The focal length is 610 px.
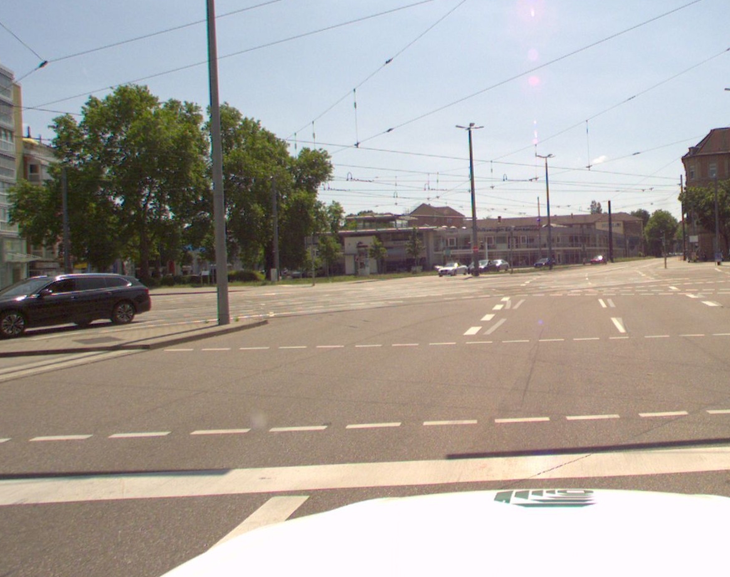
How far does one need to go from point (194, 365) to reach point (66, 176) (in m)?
61.3

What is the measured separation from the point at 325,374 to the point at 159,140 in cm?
5662

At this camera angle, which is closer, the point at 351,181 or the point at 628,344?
the point at 628,344

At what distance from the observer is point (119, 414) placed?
7.44 meters

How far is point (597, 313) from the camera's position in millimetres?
15753

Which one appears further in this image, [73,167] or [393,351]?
[73,167]

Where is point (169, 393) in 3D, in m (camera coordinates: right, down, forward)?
(-2.22, 1.25, 8.44)

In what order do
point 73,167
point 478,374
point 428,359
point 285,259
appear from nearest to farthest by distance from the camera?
point 478,374 < point 428,359 < point 73,167 < point 285,259

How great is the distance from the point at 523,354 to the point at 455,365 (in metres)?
1.37

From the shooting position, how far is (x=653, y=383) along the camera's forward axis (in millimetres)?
6753

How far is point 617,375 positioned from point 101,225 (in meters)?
69.4

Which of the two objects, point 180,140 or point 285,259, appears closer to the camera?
point 180,140

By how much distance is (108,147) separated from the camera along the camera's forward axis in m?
68.2

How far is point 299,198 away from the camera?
77.2m

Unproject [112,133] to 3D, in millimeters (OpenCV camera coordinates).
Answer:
(-22730, -14719, 66536)

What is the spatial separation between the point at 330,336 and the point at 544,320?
5113mm

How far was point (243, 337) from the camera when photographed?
47.5 ft

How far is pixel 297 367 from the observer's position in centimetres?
993

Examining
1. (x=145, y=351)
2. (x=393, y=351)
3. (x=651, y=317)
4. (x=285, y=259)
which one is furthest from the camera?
(x=285, y=259)

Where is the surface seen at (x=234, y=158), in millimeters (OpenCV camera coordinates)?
(-12751, -13593, 70075)

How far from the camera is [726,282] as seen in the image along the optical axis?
2519cm

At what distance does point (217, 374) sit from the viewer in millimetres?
9620

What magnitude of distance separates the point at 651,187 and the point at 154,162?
46.1 m
